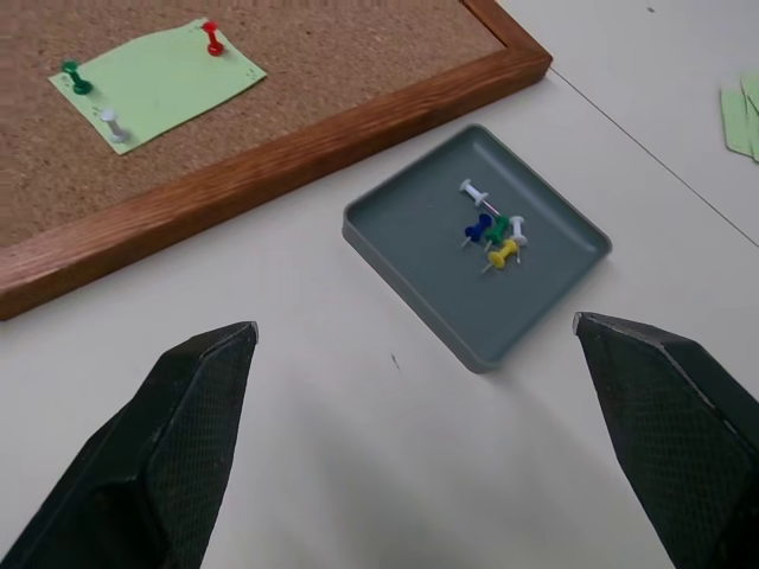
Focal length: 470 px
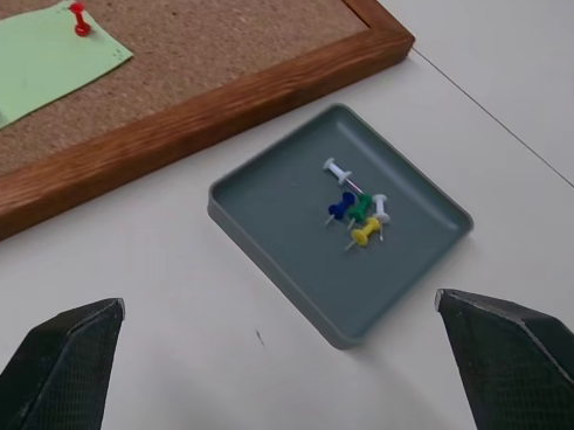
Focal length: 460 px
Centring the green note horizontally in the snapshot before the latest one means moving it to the right.
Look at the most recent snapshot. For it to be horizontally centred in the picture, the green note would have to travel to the right.
